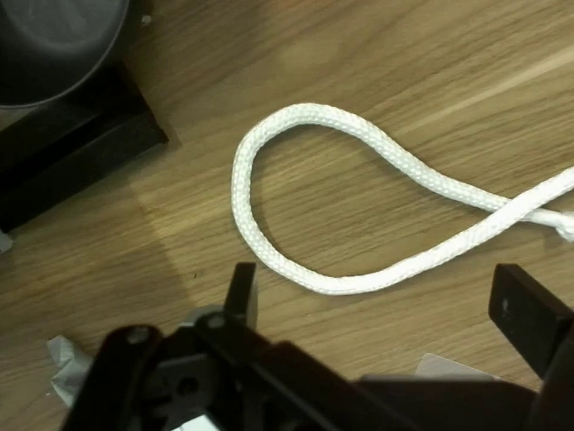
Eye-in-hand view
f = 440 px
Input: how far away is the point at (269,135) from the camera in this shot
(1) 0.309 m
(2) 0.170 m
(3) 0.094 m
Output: (1)
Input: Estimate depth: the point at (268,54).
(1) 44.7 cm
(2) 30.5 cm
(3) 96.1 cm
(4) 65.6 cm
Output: (2)
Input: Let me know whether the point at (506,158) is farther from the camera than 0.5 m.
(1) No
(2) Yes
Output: (1)
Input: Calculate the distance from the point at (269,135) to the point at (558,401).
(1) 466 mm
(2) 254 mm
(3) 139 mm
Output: (2)
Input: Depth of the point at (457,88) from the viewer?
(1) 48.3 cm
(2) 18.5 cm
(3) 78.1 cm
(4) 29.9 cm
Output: (4)
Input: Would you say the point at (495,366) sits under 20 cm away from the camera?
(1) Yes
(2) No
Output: (2)
